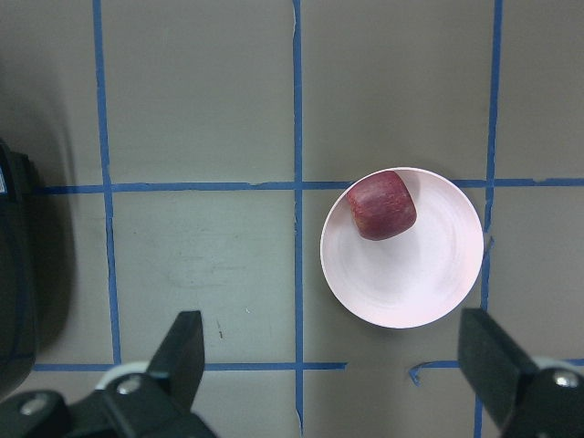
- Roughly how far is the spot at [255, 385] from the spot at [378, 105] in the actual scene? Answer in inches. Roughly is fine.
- 15 in.
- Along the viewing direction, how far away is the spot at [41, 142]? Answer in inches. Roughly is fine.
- 21 in.
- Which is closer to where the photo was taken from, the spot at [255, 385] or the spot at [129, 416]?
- The spot at [129, 416].
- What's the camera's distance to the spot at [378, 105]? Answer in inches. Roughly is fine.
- 20 in.
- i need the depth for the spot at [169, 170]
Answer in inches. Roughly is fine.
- 21 in.
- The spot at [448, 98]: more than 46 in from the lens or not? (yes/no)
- No.
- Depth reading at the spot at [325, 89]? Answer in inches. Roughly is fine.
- 20 in.
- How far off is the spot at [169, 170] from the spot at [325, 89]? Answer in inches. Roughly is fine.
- 8 in.
